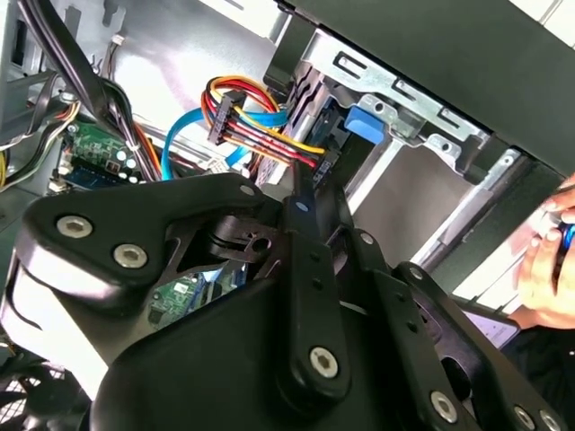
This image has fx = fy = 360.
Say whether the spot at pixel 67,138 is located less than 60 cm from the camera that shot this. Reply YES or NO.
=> YES
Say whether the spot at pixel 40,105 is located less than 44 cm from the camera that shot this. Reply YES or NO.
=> YES
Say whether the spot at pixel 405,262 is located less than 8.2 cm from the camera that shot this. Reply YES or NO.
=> NO
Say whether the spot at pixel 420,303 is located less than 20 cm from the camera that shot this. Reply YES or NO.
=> YES
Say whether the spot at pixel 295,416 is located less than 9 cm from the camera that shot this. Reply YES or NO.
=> YES
